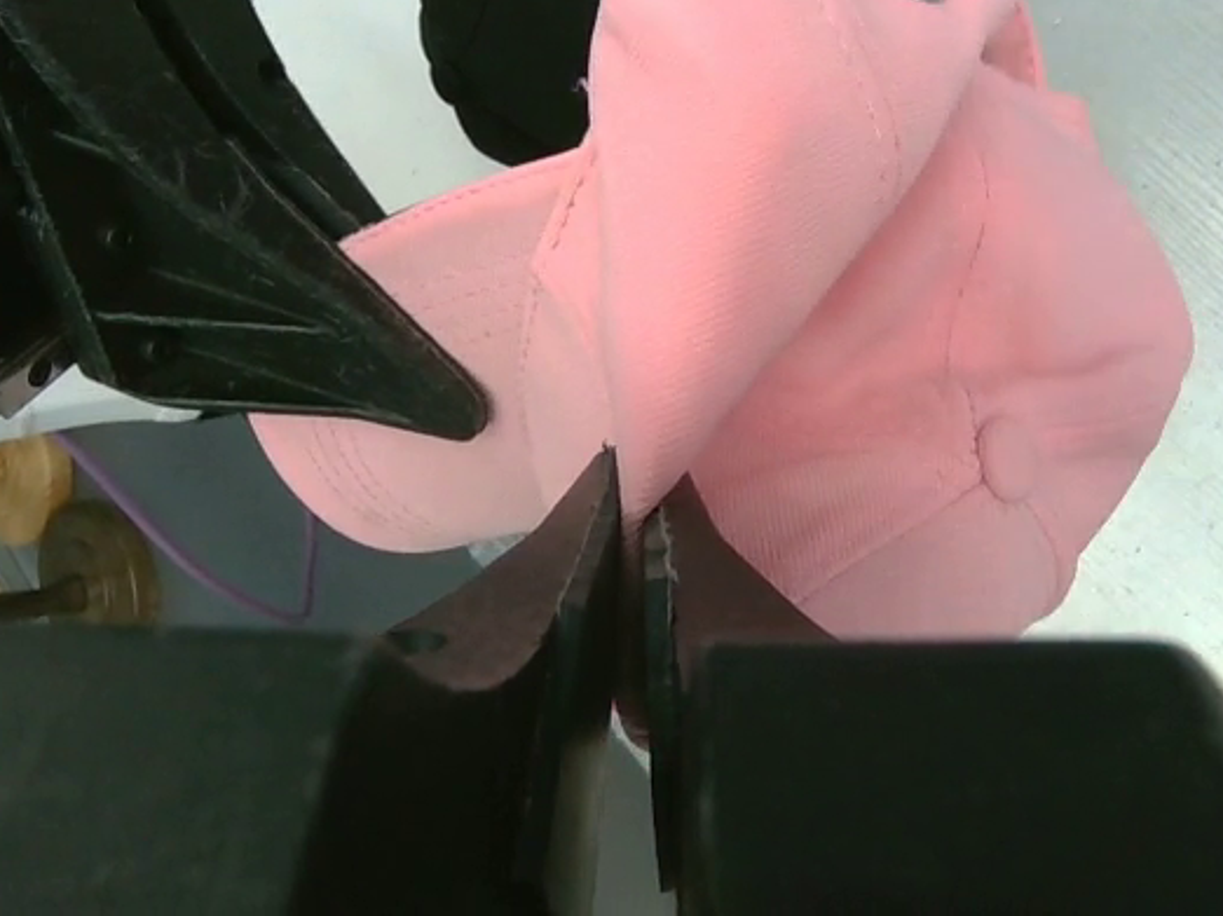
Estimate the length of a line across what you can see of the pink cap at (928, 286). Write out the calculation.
True span ≈ 14.4 cm
Endpoints: (449, 196), (1188, 335)
Apparent span = sqrt((1188 - 449)^2 + (335 - 196)^2) = 752 px
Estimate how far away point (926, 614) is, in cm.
16.1
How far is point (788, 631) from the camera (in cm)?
7.9
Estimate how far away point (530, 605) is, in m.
0.084
